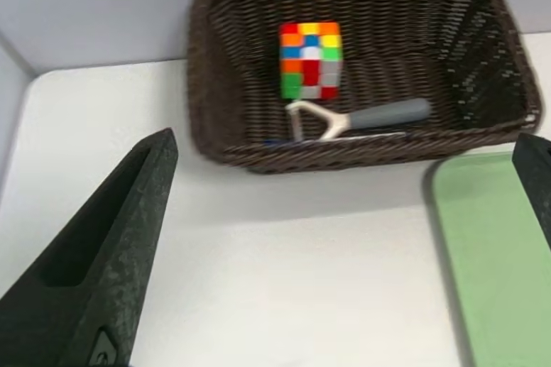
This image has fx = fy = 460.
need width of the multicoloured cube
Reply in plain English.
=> 5.8 centimeters, roughly.
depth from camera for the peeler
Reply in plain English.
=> Estimated at 45.4 centimeters.
